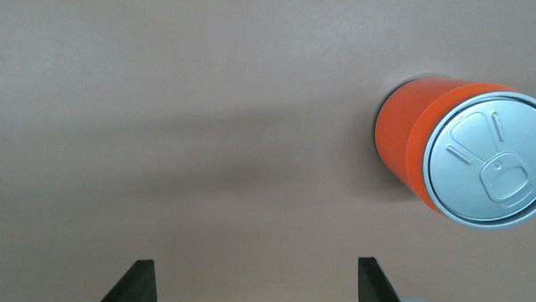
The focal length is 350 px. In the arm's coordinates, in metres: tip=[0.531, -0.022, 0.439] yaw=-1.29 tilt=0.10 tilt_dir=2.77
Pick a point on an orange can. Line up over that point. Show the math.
Orange can: pixel (475, 147)
Going straight down, the gripper lands at: (286, 122)
Offset right in the image: about 0.223 m
Offset up in the image: about 0.000 m
Image right, in the arm's axes = (cos(yaw), sin(yaw)) = (cos(-1.29), sin(-1.29)) = (0.277, -0.961)
Image up, in the arm's axes = (-sin(yaw), cos(yaw)) = (0.961, 0.277)
Move = offset right * image right + offset up * image up = 0.223 * (0.277, -0.961) + 0.000 * (0.961, 0.277) = (0.062, -0.214) m
Target = tip + move = (0.531, -0.022) + (0.062, -0.214) = (0.593, -0.236) m
Length of the move = sqrt(0.062^2 + (-0.214)^2) = 0.223 m
Lined up before the move (within 0.02 m)? 0.223 >= 0.02, so no
